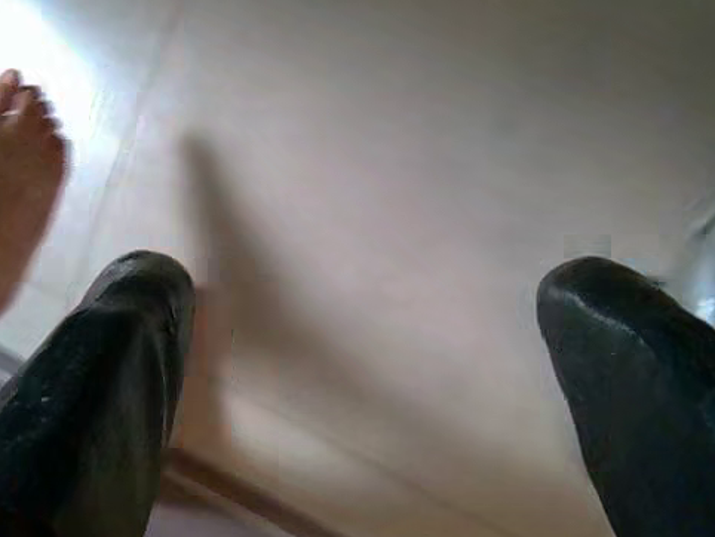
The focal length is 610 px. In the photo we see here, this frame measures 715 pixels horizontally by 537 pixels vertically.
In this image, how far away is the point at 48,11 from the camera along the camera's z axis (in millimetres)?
605

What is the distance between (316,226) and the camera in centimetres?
56.6

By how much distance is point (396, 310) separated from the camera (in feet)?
1.837

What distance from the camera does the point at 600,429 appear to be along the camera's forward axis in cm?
8.5

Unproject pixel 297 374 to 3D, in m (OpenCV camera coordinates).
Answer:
(-0.059, 0.103, 0.584)

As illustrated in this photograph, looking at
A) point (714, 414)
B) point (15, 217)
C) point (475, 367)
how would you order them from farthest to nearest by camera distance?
point (475, 367) > point (15, 217) > point (714, 414)

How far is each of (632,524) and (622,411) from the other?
0.047ft

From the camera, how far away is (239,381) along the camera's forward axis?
0.595 meters

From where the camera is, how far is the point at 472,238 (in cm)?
54.3

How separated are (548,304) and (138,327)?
0.211 feet

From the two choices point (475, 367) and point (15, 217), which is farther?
point (475, 367)

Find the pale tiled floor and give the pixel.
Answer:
(445, 97)

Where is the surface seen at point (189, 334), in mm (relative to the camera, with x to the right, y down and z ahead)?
(-29, 11, 102)

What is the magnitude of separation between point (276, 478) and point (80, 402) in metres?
0.575

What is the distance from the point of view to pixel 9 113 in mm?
468

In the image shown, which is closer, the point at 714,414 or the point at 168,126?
the point at 714,414

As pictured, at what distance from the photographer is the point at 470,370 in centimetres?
55.3
